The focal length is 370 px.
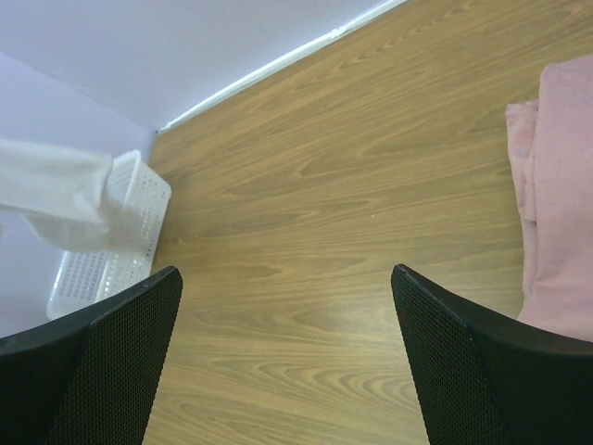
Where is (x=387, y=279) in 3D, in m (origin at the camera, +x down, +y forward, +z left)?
(0.060, 0.398, -0.097)

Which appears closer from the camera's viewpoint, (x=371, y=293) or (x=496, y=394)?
(x=496, y=394)

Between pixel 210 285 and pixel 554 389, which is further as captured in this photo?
pixel 210 285

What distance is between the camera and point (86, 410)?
8.3 cm

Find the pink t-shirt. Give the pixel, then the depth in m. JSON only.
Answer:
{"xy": [556, 185], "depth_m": 0.243}

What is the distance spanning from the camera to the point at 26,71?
810 millimetres

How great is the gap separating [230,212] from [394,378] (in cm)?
38.7

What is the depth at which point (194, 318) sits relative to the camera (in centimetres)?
60.0

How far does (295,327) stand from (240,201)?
256 mm

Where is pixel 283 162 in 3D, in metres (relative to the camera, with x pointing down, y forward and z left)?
(-0.099, 0.583, 0.026)

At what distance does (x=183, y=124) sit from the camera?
0.884 metres

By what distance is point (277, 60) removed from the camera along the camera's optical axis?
0.701 m

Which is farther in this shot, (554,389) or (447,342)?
(447,342)

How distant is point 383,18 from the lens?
54.3 centimetres

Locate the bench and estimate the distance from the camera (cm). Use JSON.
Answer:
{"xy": [324, 185], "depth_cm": 50.6}

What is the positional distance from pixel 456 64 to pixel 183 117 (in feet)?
2.237

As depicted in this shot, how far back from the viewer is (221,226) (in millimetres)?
634

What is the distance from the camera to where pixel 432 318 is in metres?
0.104
